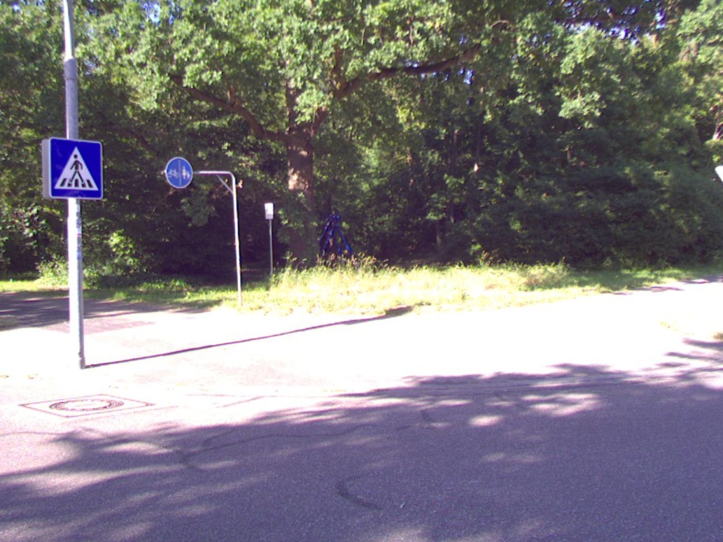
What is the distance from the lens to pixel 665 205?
27.9 metres

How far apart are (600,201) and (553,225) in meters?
1.89

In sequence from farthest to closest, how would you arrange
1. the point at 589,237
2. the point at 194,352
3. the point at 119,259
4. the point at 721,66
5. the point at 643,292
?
1. the point at 589,237
2. the point at 119,259
3. the point at 643,292
4. the point at 721,66
5. the point at 194,352

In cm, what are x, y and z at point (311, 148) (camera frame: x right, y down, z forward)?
(-175, -413, 2401)

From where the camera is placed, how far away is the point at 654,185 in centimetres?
2931

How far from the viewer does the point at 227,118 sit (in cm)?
2280

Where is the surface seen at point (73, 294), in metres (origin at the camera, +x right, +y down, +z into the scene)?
(-8.48, 0.68, 19.80)

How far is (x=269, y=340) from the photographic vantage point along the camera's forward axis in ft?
36.7

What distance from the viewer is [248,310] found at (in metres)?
14.3

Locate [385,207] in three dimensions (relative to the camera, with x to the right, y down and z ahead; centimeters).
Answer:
(141, -380, 4311)

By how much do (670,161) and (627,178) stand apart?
6.93 metres

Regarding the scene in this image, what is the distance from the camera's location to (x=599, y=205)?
27.6m

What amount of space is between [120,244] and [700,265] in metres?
22.0

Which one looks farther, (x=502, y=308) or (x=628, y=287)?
(x=628, y=287)

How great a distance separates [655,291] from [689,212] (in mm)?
9802

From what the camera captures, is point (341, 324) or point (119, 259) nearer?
point (341, 324)

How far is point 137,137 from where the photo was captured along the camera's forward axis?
63.4ft

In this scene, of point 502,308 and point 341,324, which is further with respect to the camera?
point 502,308

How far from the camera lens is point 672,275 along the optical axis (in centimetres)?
2370

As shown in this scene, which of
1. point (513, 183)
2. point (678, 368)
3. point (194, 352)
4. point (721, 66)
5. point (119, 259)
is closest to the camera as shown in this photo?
point (678, 368)

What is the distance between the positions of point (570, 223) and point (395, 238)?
23.2 m

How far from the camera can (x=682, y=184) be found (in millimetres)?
28114

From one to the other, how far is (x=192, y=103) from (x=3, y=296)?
851 cm
